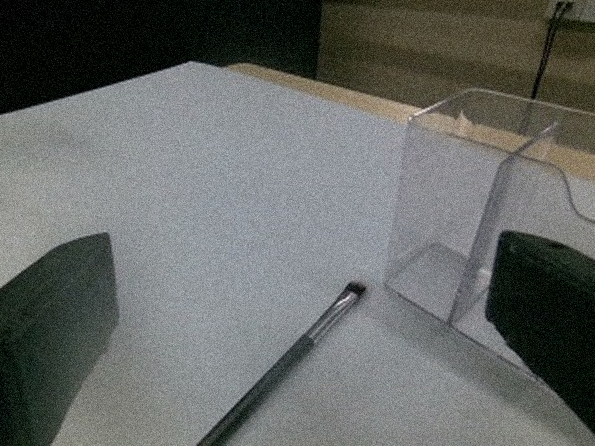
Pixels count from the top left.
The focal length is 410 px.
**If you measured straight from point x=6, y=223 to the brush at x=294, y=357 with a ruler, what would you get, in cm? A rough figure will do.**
I'd say 25 centimeters.

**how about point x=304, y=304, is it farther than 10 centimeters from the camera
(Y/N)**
Y

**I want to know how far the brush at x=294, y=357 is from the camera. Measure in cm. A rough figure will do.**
Estimated at 19 centimeters.

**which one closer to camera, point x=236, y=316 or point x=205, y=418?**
Point x=205, y=418, by the look of it.

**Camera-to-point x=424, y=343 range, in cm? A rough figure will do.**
Roughly 21 centimeters.

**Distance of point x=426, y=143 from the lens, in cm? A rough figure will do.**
Roughly 18 centimeters.

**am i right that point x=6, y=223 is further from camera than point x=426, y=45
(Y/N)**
N

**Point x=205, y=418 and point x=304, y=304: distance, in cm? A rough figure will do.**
~8 centimeters

